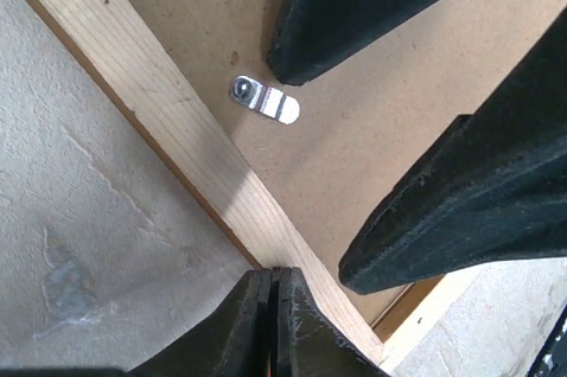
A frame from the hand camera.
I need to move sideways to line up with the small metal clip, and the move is 0.003 m left.
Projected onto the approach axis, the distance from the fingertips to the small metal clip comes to 0.033 m.
